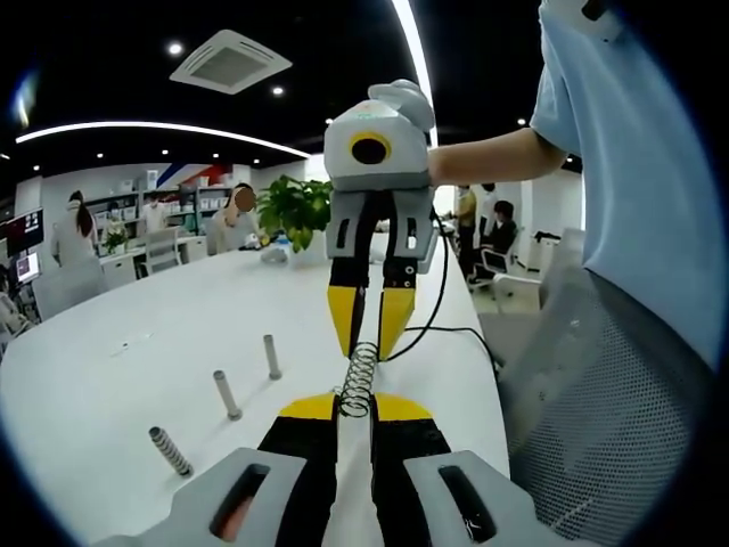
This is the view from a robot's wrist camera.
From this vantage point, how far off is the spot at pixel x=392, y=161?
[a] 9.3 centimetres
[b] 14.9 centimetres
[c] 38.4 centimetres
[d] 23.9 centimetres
b
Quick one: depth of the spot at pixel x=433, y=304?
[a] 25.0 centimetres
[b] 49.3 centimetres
b
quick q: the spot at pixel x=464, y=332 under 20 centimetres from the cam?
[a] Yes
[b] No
b
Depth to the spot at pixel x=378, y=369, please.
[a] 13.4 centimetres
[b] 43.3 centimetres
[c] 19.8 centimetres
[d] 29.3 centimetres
d
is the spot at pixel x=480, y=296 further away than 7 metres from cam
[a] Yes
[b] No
b
